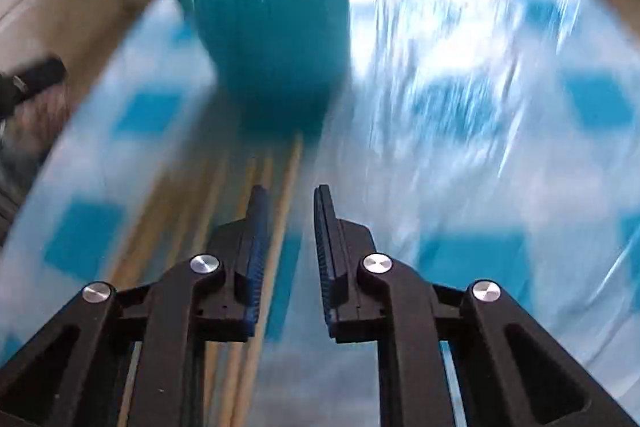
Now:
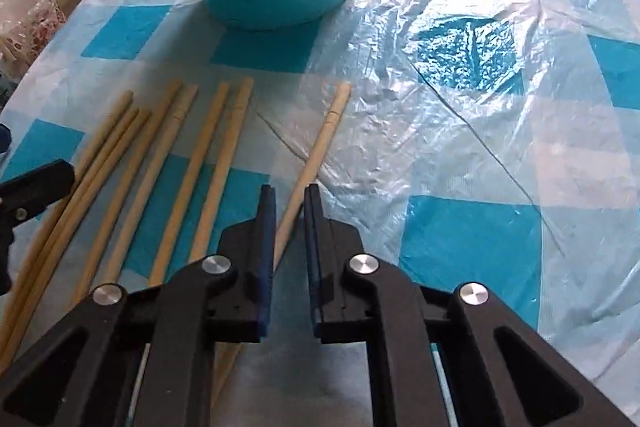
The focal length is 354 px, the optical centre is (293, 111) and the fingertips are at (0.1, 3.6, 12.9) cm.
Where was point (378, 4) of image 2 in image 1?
[375, 70]
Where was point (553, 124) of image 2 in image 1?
[534, 155]
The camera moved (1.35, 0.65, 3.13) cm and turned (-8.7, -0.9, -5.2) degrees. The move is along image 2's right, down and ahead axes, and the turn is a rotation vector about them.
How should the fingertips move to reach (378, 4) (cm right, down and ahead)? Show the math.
In image 1: (375, 70)
Lens distortion: too large to triangulate
Depth by eye ≈ 20.3 cm
Right of the camera ≈ 5.1 cm
Down from the camera ≈ -6.5 cm
From the fingertips = (right, down, depth) − fingertips = (5.1, -6.5, 20.3) − (0.1, 3.6, 12.9) = (5.0, -10.1, 7.4) cm
Would the fingertips close on that exact spot? no
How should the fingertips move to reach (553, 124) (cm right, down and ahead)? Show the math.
In image 1: (534, 155)
Lens distortion: too large to triangulate
Depth by eye ≈ 13.4 cm
Right of the camera ≈ 12.3 cm
Down from the camera ≈ 0.6 cm
From the fingertips = (right, down, depth) − fingertips = (12.3, 0.6, 13.4) − (0.1, 3.6, 12.9) = (12.2, -3.0, 0.5) cm
Would the fingertips close on that exact spot? no
